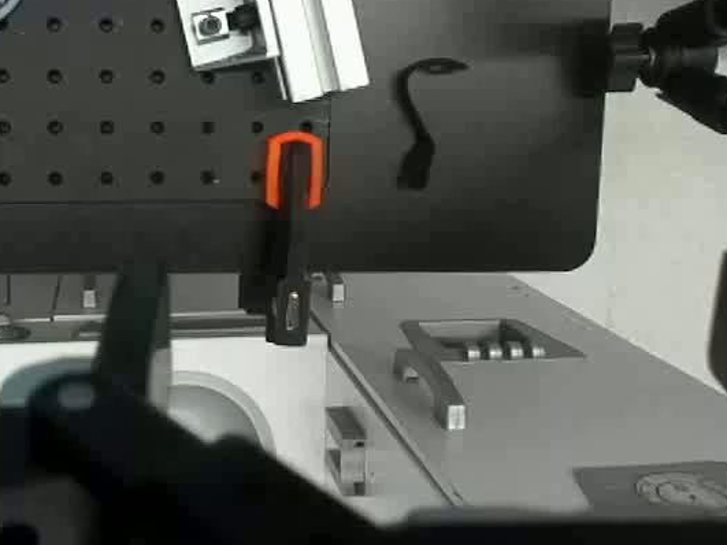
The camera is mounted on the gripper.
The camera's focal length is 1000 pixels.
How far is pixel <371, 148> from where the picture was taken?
19.6 inches
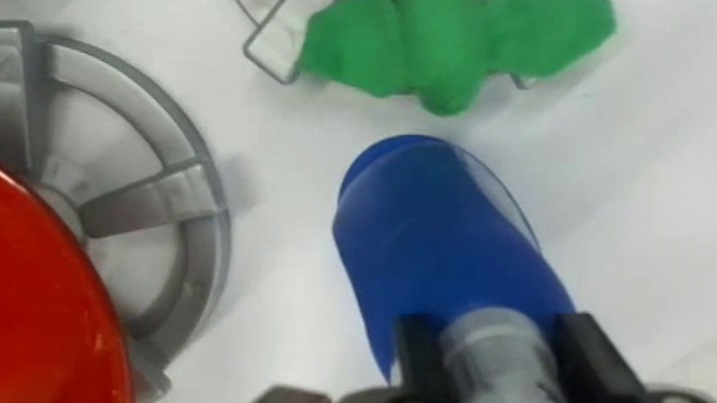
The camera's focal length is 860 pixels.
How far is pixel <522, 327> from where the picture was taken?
6.2 inches
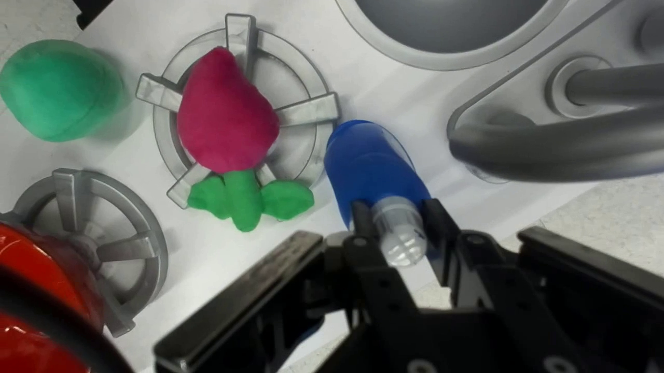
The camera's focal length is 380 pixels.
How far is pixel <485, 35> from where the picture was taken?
9.5 inches
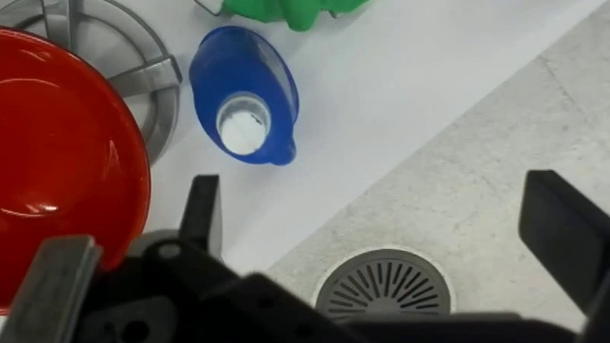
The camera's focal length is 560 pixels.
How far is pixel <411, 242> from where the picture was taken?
33.9 inches
